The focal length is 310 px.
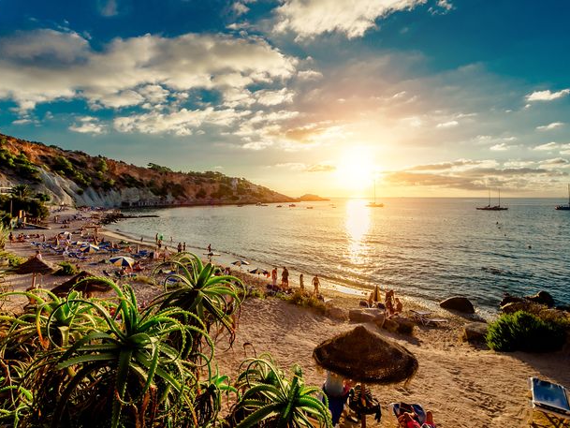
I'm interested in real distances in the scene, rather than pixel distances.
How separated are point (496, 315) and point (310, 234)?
149 ft

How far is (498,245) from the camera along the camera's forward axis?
52.3 meters

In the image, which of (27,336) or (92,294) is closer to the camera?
(27,336)

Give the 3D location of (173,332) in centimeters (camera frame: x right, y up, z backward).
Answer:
(-112, -120, -305)

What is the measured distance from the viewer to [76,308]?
2391 millimetres

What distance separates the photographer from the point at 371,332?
7470mm

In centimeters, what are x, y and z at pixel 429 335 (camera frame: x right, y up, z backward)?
(754, -638, -1619)

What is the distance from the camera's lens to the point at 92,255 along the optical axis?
31071 mm

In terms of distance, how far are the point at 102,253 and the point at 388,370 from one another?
33540mm

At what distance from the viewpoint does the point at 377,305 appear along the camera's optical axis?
20362mm

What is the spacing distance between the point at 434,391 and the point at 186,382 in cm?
1006

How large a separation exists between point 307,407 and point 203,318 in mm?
1319

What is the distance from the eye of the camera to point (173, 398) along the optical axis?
2.28 metres

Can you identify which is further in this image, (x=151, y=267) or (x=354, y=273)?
(x=354, y=273)

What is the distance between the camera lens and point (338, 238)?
61449mm

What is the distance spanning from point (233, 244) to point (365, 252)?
20995 mm

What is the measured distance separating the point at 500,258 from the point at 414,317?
30.9 m

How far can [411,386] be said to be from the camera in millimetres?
10063

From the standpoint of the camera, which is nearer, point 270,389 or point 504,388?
point 270,389

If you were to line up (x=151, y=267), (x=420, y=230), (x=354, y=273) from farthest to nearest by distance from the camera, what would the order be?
(x=420, y=230) → (x=354, y=273) → (x=151, y=267)

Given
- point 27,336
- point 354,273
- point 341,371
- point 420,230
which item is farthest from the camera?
point 420,230

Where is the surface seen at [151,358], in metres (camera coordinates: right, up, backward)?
(-0.82, -0.88, -1.85)

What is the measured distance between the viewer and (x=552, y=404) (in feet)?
26.1
